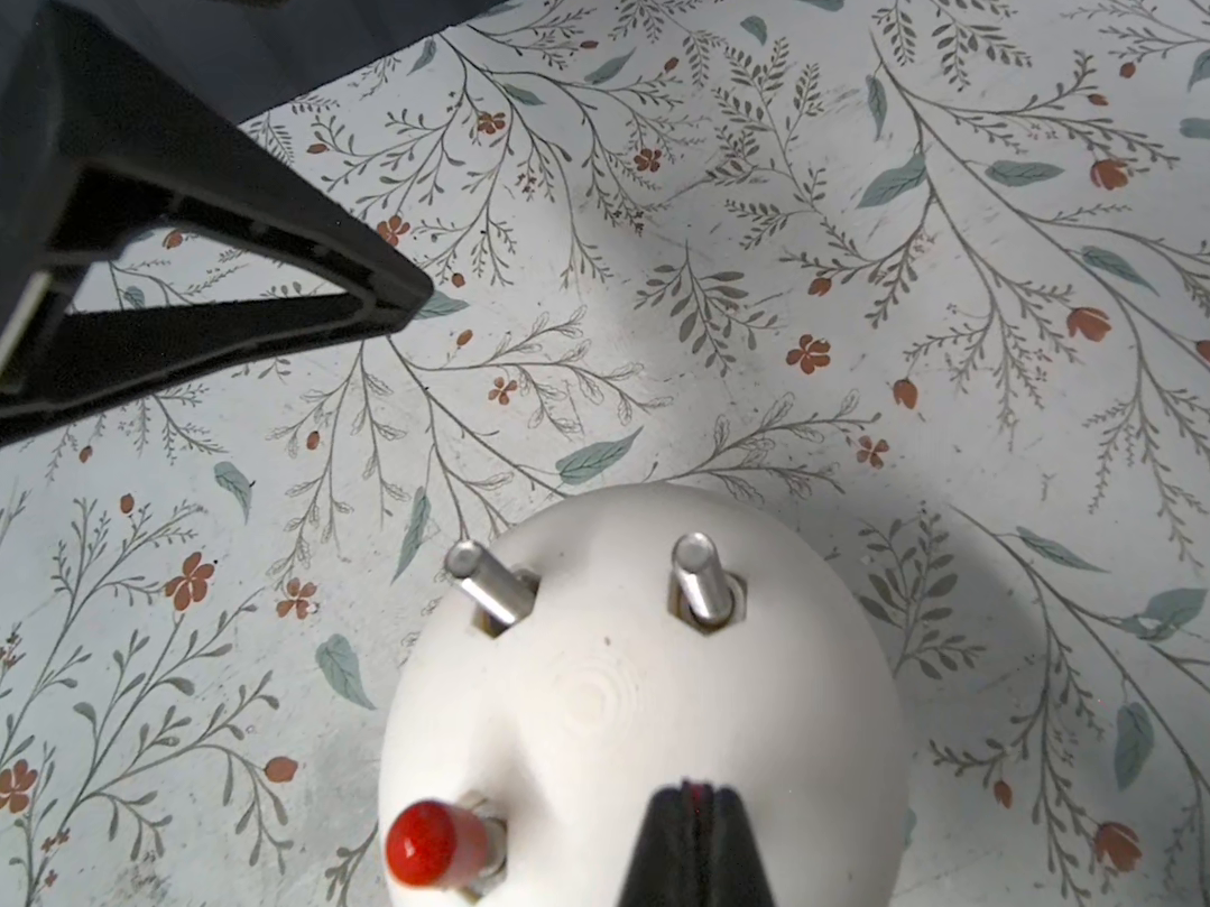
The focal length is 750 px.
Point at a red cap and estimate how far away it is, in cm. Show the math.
Position in the image: (440, 839)
Opposite edges: (386, 843), (490, 843)
Apparent size = 490 - 386 = 104 px
True size ~ 1.6 cm
Distance from the camera = focal length * true size / apparent size = 750 * 1.6 / 104 = 11.5 cm
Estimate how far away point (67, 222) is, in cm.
9.2
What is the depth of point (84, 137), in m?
0.08
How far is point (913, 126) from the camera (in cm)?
34.7
